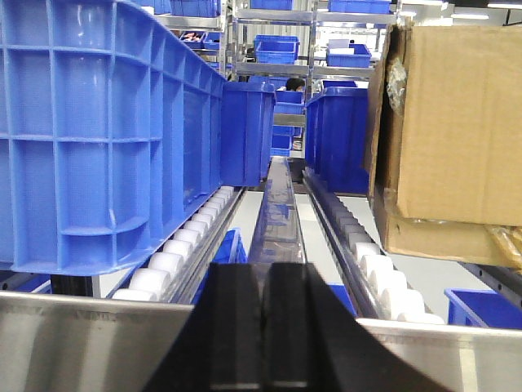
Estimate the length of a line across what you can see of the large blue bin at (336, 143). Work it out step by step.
Actual span ≈ 17.3 cm
Endpoints: (336, 87), (336, 191)
Apparent span = 191 - 87 = 104 px
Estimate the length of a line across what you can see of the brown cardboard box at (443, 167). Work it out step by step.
Actual span ≈ 19.8 cm
Endpoints: (443, 27), (443, 257)
Apparent span = 257 - 27 = 230 px
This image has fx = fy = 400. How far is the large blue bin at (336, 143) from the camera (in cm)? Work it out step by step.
Depth = focal length * actual span / apparent span = 400 * 17.3 / 104 = 66.5 cm
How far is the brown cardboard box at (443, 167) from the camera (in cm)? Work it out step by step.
Depth = focal length * actual span / apparent span = 400 * 19.8 / 230 = 34.4 cm
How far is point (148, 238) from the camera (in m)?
0.309
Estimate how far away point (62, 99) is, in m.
0.244
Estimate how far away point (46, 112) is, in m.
0.244
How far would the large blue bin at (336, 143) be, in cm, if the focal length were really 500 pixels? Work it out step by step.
Depth = focal length * actual span / apparent span = 500 * 17.3 / 104 = 83.2 cm
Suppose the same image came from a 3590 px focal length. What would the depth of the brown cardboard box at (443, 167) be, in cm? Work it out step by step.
Depth = focal length * actual span / apparent span = 3590 * 19.8 / 230 = 309.1 cm
